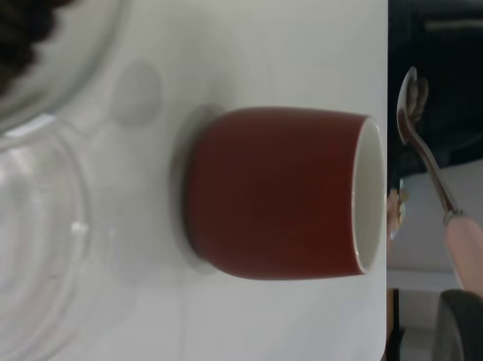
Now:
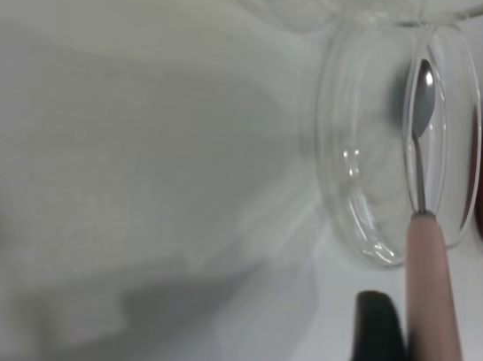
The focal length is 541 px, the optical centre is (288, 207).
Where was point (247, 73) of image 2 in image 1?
out of view
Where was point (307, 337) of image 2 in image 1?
out of view
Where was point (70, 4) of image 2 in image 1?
out of view
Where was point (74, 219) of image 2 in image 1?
out of view
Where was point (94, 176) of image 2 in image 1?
out of view
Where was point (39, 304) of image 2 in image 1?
out of view
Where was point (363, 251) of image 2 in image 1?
out of view
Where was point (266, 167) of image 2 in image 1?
out of view
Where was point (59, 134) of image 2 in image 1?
out of view
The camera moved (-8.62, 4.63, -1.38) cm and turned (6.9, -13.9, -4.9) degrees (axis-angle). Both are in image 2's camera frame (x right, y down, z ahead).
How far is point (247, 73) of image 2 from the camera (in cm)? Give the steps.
Match in image 1: out of view, so can't triangulate
Depth ~ 13.6 cm
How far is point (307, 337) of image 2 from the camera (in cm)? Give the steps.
Match in image 1: out of view, so can't triangulate
Depth ~ 16.6 cm
